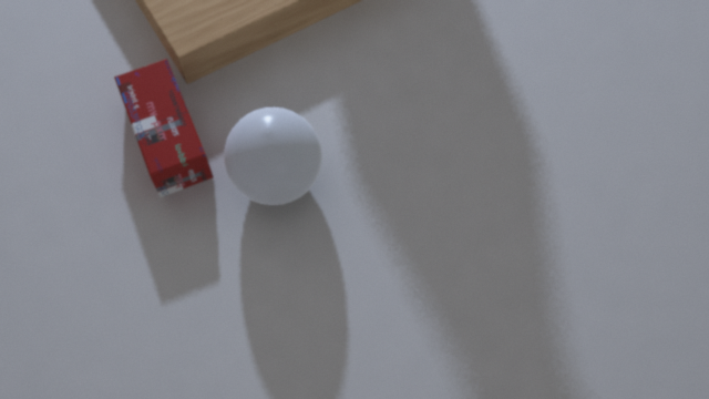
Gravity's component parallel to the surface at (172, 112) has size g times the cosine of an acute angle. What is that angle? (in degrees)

90 degrees

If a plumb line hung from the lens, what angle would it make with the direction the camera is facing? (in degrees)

27 degrees

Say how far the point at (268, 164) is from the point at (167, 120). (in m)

0.057 m

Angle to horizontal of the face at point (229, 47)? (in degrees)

90 degrees

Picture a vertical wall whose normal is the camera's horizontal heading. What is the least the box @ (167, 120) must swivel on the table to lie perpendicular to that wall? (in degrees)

21 degrees

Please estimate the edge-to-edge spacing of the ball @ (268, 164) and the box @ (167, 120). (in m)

0.008 m

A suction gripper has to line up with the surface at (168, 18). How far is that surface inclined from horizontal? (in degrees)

0 degrees

